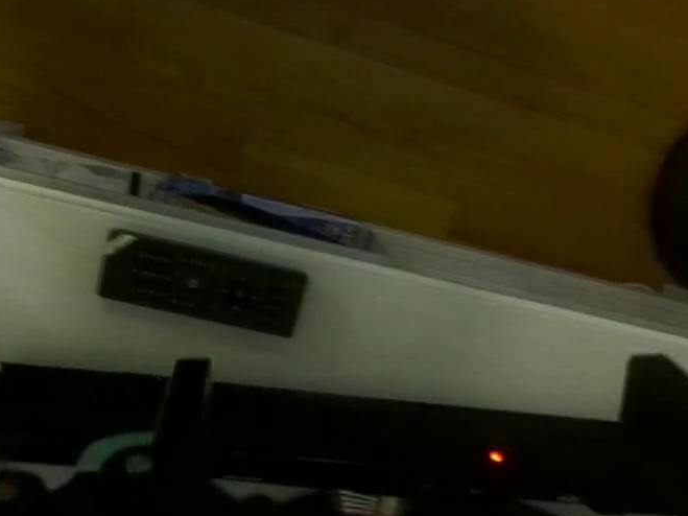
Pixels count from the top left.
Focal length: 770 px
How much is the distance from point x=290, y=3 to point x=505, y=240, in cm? Close to 52.7 centimetres.
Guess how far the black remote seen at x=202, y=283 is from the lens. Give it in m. Its depth is about 0.603 metres.
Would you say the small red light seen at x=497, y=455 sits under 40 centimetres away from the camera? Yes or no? No
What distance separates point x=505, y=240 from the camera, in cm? Point x=505, y=240 sits about 133.3 centimetres away.
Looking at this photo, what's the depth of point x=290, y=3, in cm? Estimated at 119.2 centimetres.
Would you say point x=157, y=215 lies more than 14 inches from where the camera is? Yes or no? Yes
